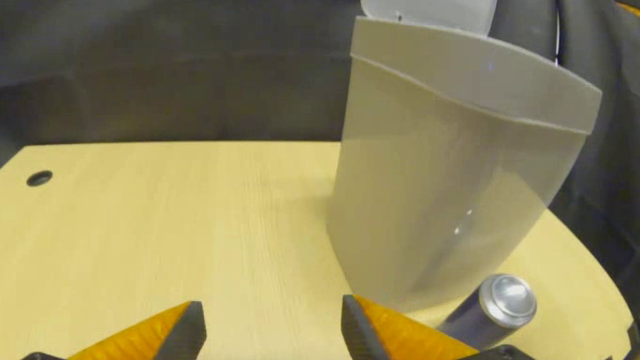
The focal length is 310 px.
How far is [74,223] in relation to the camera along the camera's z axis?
1.018ft

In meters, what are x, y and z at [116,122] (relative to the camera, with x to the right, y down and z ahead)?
(-0.428, -0.144, 0.520)

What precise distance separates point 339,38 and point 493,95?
497 mm

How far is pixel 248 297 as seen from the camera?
0.918ft

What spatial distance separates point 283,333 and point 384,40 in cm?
30.6

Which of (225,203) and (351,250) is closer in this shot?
(351,250)

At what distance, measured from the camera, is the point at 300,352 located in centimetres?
23.3

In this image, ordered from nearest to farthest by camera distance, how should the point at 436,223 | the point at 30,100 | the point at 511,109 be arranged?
the point at 511,109
the point at 436,223
the point at 30,100

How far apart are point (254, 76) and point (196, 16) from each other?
0.601ft

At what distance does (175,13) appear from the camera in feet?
1.42

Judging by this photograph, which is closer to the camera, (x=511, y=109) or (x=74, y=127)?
(x=511, y=109)

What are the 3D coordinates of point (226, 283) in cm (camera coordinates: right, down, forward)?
(-9.6, 12.7, 29.1)

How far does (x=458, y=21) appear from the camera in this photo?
307 millimetres

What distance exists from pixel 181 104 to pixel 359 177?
0.44 meters

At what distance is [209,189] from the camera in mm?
451

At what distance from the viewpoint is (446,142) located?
17.6 cm

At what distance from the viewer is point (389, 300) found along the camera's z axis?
0.837 ft

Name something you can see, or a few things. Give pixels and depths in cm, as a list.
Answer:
- can [487, 312]: 18.7 cm
- table [140, 233]: 33.0 cm
- bin [452, 177]: 18.1 cm
